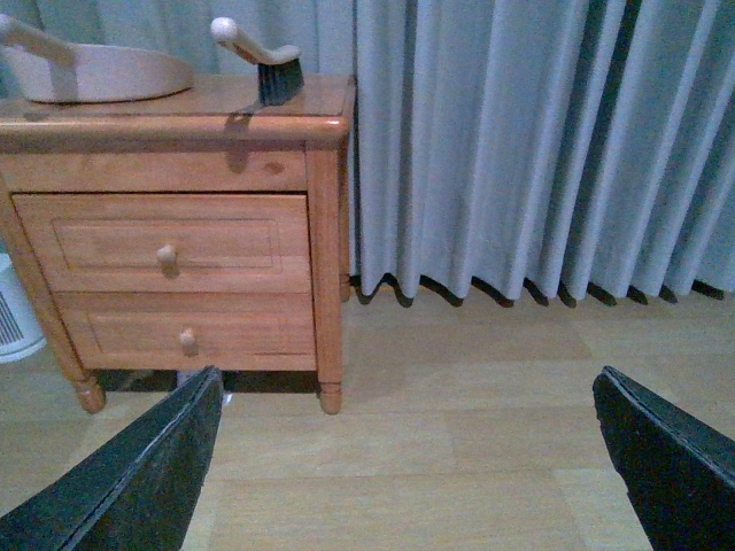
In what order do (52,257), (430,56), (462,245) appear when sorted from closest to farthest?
1. (52,257)
2. (430,56)
3. (462,245)

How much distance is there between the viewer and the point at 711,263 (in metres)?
1.055

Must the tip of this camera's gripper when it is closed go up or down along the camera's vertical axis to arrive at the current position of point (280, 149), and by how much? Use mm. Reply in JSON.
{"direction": "up", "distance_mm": 184}

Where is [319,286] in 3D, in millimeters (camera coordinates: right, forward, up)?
(-68, 654, -8)

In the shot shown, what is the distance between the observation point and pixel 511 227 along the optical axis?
38.01 inches

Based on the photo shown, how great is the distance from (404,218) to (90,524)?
920 millimetres

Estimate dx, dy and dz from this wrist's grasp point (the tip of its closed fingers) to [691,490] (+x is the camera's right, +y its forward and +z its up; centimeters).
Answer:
(4.5, -2.6, -1.2)

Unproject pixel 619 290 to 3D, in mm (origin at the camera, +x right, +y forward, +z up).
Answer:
(574, 1034, -24)

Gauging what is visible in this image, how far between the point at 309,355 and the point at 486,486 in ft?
1.125

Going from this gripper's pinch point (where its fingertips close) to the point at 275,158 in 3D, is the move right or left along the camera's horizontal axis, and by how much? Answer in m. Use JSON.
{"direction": "left", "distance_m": 0.123}

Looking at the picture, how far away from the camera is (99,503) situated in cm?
6.3

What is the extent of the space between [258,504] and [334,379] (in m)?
0.215

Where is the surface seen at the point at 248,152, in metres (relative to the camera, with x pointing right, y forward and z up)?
(-0.147, 0.564, 0.159)

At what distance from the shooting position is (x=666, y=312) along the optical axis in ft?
3.577

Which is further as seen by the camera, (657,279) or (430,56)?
(657,279)

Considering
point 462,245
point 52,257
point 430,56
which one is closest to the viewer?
point 52,257

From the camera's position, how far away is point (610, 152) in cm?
88.1

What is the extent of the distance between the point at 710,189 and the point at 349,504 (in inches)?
36.95

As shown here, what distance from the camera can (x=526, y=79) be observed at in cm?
84.1

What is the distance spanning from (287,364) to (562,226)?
2.083 feet

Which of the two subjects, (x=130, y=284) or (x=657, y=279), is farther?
(x=657, y=279)

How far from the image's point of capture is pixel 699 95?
849 mm

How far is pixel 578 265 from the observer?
1.022m

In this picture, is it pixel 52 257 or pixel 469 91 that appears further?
pixel 469 91

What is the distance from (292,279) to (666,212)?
0.818 metres

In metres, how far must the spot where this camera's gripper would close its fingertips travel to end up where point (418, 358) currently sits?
0.877

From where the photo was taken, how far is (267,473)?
71.5 cm
